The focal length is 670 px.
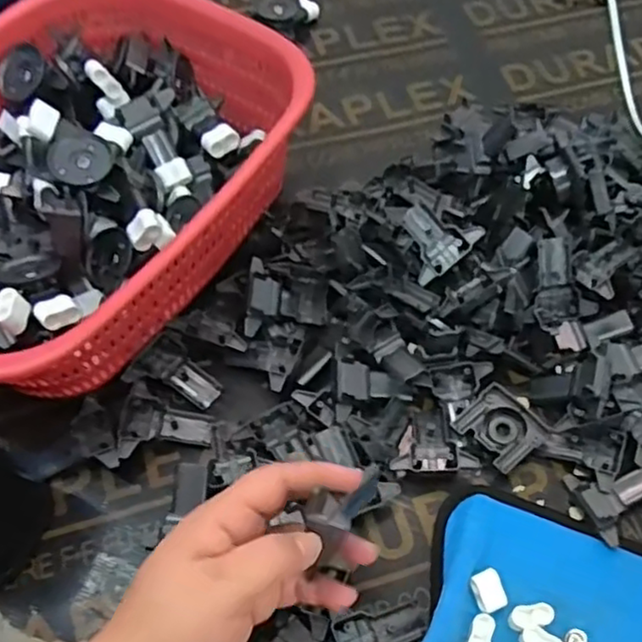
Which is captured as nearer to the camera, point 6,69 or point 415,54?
point 6,69

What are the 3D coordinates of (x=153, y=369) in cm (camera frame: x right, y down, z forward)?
(-11.6, 4.1, 49.4)

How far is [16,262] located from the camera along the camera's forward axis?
0.500 metres

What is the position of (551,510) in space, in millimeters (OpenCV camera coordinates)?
(156, 130, 423)

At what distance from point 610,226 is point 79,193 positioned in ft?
1.222

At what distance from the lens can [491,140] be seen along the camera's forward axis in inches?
20.40

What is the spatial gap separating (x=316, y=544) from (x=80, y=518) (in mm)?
227

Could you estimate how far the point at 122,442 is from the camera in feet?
1.497

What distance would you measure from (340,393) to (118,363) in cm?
15.6

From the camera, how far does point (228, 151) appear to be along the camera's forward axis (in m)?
0.569

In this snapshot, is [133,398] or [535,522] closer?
[535,522]

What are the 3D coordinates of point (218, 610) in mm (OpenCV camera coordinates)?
(-42, 117, 256)

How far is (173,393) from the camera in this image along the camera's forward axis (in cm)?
49.5

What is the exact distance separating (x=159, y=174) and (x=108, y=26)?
13.7 cm

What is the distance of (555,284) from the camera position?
497 millimetres

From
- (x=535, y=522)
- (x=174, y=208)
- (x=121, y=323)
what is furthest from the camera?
(x=174, y=208)

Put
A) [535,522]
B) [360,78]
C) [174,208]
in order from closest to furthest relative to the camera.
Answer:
1. [535,522]
2. [174,208]
3. [360,78]

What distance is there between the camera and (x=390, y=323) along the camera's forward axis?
500 mm

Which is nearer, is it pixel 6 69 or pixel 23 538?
pixel 23 538

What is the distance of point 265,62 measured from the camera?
1.809 feet

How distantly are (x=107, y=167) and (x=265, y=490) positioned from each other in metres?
0.313

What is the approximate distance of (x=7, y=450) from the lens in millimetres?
473

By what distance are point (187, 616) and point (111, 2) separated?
0.498m
